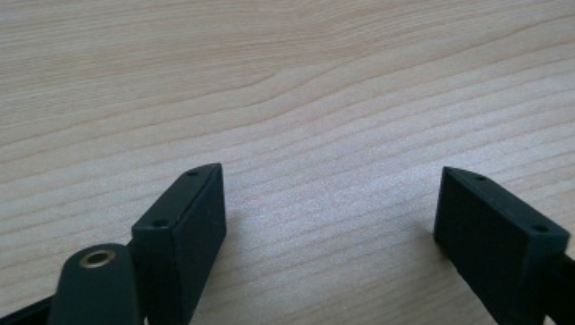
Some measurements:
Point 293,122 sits 13.0 cm from the camera.
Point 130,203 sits 11.4 cm from the camera.
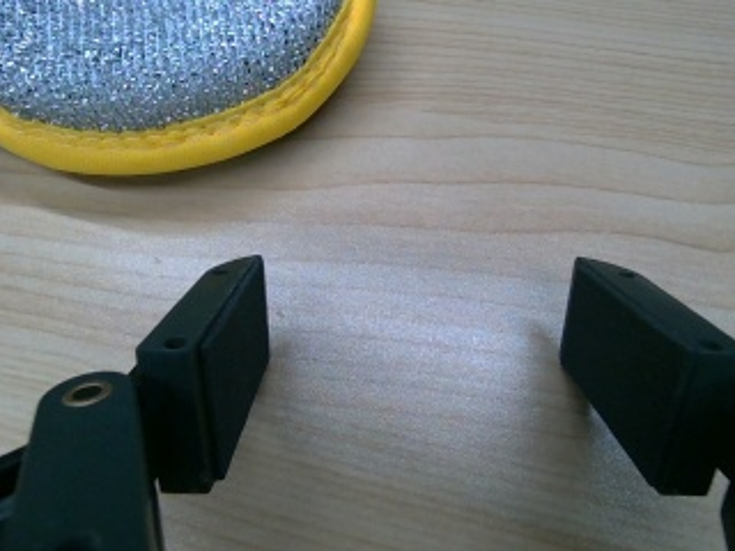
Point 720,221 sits 12.4 cm from the camera.
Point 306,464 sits 9.8 cm from the camera.
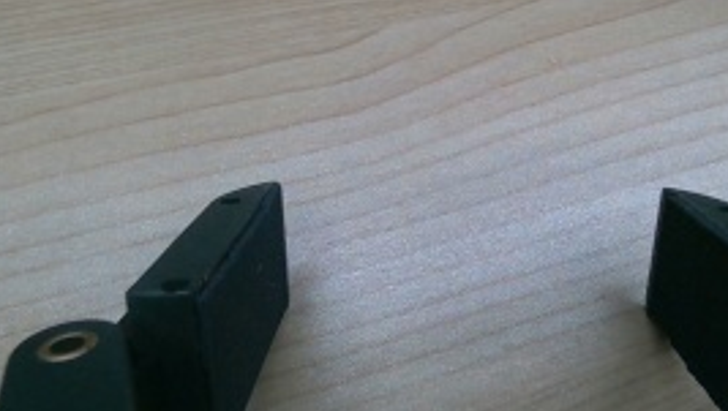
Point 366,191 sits 12.1 cm from the camera.
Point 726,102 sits 12.6 cm from the camera.
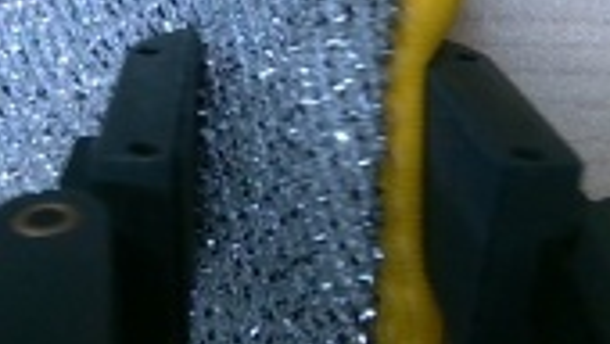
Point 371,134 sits 8.4 cm from the camera.
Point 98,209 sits 6.8 cm from the camera.
